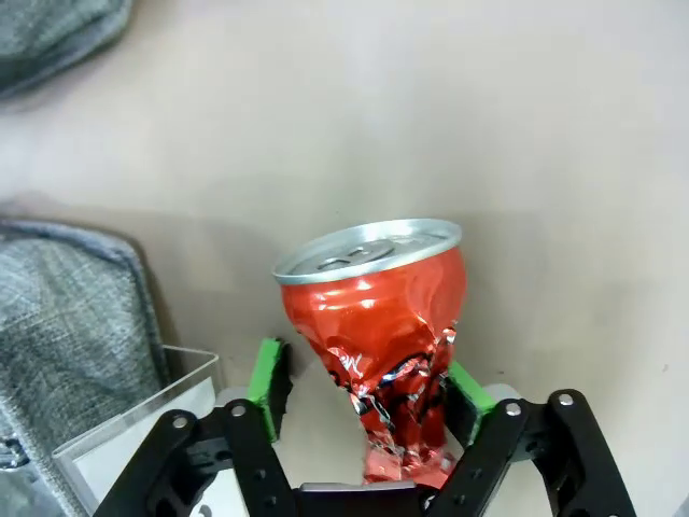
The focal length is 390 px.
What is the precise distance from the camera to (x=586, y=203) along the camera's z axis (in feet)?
0.381

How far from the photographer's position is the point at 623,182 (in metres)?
0.111

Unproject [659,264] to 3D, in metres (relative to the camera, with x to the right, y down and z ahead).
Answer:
(0.122, -0.001, 0.117)

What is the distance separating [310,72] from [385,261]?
74mm

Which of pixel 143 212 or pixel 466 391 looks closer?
pixel 466 391

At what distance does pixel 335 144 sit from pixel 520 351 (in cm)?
10.2

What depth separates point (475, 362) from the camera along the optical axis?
0.143 metres

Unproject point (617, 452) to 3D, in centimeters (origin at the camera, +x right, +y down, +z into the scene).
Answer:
(13.8, 9.5, 14.9)

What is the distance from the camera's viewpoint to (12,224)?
14.6 centimetres

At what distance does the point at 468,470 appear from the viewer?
0.251 feet

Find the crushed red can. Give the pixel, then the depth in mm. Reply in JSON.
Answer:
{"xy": [378, 324], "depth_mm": 85}

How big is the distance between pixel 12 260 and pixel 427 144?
0.505ft

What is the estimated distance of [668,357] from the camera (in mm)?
128

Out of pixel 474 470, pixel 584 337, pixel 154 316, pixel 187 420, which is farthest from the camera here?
pixel 154 316

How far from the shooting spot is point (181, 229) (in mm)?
144

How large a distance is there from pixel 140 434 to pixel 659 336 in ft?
0.703

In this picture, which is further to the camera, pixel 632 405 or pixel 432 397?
pixel 632 405

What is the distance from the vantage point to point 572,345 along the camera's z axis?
134 mm
